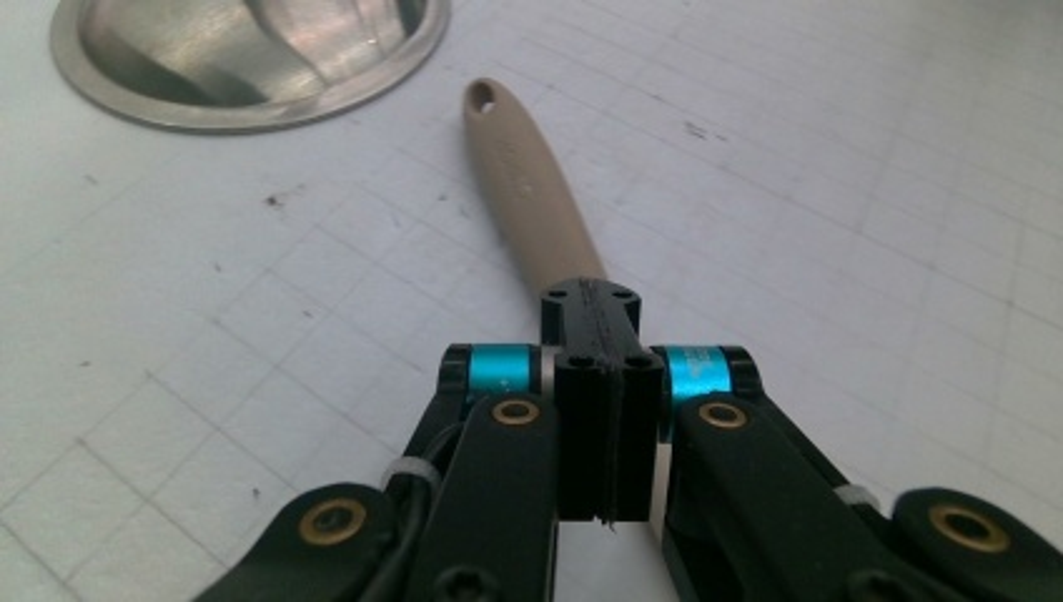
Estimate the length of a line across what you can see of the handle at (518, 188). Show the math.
Actual size ≈ 2.5 cm
Edge pixels: (488, 204), (559, 168)
Apparent size = √((559 − 488)² + (204 − 168)²) = 80 px
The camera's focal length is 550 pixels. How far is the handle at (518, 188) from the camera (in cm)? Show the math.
Distance = focal length × actual size ÷ apparent size = 550 × 2.5 ÷ 80 = 17.2 cm
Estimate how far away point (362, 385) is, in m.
0.14
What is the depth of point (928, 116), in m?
0.21
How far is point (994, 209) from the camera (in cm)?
18.9
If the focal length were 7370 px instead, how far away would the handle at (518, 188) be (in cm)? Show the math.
Distance = focal length × actual size ÷ apparent size = 7370 × 2.5 ÷ 80 = 230.3 cm
